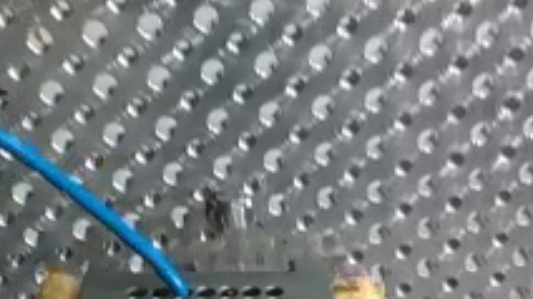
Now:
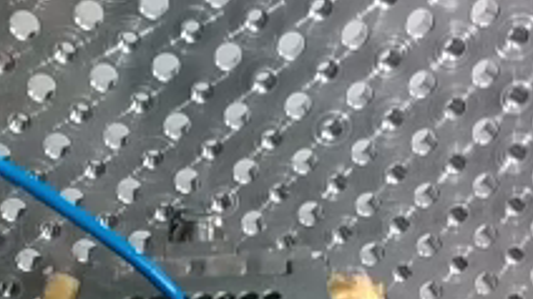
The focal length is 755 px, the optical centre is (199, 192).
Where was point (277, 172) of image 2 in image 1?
[301, 161]
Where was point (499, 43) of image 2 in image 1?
[497, 60]
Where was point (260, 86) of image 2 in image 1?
[291, 89]
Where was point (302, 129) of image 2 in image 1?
[326, 126]
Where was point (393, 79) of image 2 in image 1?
[405, 86]
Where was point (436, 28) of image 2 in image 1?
[444, 45]
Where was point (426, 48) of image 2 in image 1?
[435, 62]
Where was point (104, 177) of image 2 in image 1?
[152, 161]
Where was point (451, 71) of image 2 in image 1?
[455, 82]
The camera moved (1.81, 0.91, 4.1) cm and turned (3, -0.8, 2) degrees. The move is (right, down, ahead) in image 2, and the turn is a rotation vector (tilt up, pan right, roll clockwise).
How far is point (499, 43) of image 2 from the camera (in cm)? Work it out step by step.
In image 1: (497, 60)
Lens distortion: small
With the camera's turn undone = (497, 60) rotated by (-3, 0.8, -2) degrees = (503, 89)
Parallax in y = 89 - 43 = 46 px
Pixels from centre = 89 - 192 = -103 px
Depth = (focal length * move down - pixels from centre * move ahead) / parallax = (755 * 0.91 - (-103) * 4.1) / 46 = (687.05 - (-422.3)) / 46 = 1109.35 / 46 = 24.1 cm
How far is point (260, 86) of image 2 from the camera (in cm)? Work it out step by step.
In image 1: (291, 89)
Lens distortion: small
With the camera's turn undone = (291, 89) rotated by (-3, 0.8, -2) degrees = (298, 126)
Parallax in y = 126 - 86 = 40 px
Pixels from centre = 126 - 192 = -66 px
Depth = (focal length * move down - pixels from centre * move ahead) / parallax = (755 * 0.91 - (-66) * 4.1) / 40 = (687.05 - (-270.6)) / 40 = 957.65 / 40 = 23.9 cm
